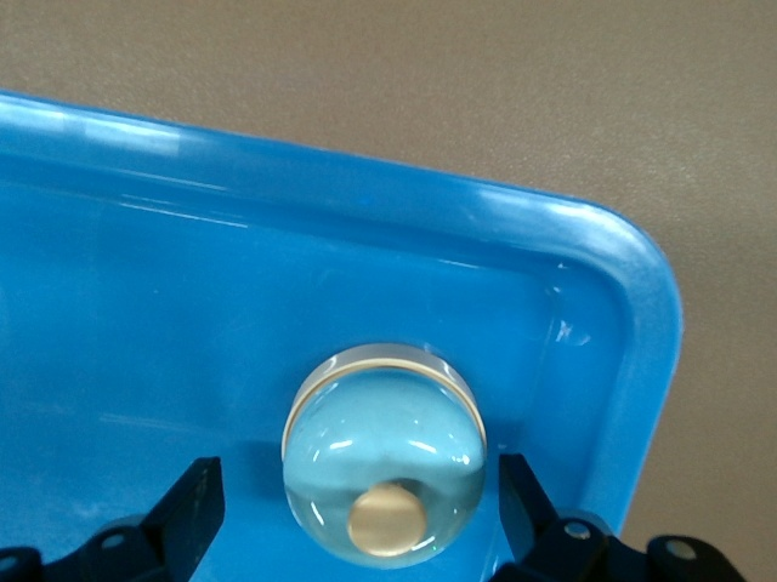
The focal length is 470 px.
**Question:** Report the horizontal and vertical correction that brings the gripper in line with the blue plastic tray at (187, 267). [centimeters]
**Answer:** 5.2 centimeters left, 6.9 centimeters up

